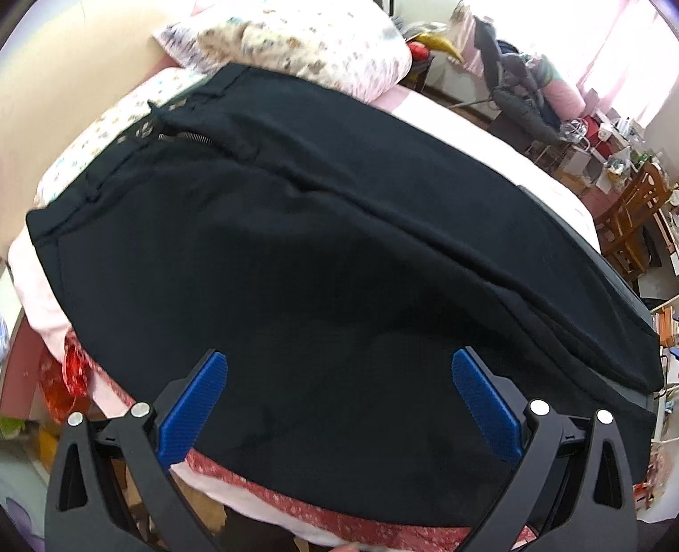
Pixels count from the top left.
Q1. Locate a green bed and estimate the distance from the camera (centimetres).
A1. I don't see any green bed in this image.

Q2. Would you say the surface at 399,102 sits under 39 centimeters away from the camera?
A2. No.

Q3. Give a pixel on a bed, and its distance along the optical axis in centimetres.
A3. 497,148, 85.7 centimeters

